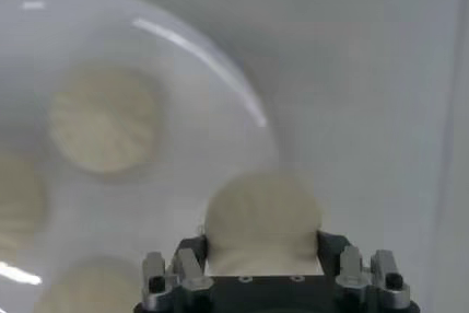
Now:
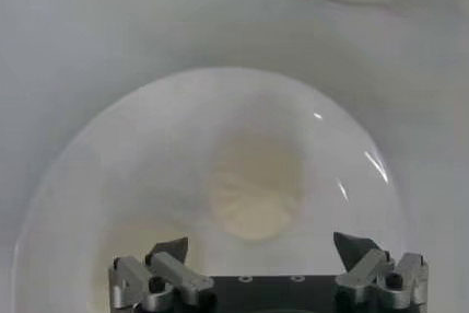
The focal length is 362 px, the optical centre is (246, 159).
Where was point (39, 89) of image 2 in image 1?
out of view
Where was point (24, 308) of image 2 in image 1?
out of view
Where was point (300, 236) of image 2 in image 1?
[164, 174]
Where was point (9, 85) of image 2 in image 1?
out of view
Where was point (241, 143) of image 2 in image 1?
[92, 70]
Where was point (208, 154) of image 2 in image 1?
[54, 80]
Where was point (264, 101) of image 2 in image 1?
[113, 23]
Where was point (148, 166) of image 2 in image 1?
out of view
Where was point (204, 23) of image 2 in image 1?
out of view
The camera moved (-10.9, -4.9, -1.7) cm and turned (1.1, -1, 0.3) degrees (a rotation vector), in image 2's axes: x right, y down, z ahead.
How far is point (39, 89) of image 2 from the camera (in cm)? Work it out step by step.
Same point in image 1: out of view, so can't triangulate
Depth ≈ 25.8 cm
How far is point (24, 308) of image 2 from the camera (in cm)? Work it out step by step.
Same point in image 1: out of view, so can't triangulate
Depth ≈ 24.1 cm
